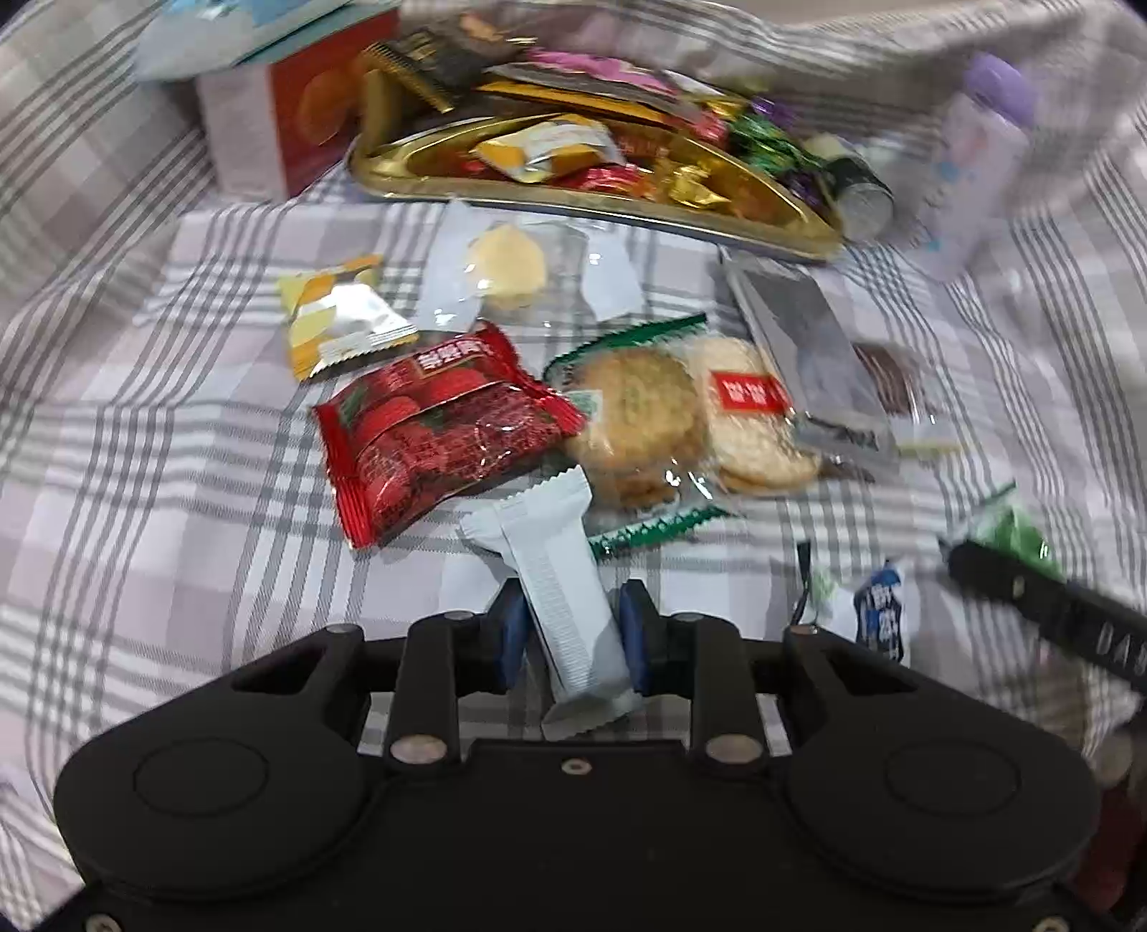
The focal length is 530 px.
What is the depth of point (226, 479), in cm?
16.4
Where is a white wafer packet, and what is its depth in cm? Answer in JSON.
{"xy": [563, 610], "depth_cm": 13.8}
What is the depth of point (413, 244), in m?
0.237
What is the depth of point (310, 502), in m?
0.169
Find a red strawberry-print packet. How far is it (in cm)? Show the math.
Position in the image: (438, 424)
Edges: (330, 482), (533, 379)
Size in the image = sqrt((533 - 330)^2 + (482 - 379)^2) = 228 px
Real size: about 7.7 cm
Distance = focal length * real size / size in the image = 530 * 7.7 / 228 = 17.9 cm
